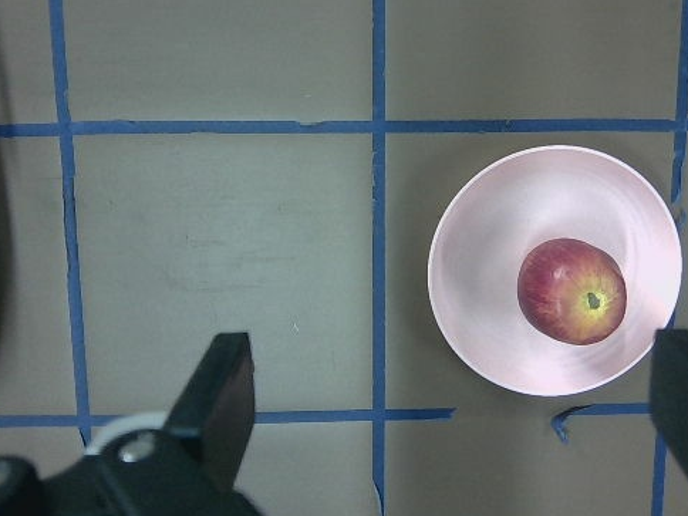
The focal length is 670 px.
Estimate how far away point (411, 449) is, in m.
0.551
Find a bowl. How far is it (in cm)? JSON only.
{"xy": [540, 195], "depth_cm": 52.1}
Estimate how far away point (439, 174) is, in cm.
52.1
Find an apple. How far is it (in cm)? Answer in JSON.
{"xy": [572, 296], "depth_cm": 46.5}
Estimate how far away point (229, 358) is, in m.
0.131
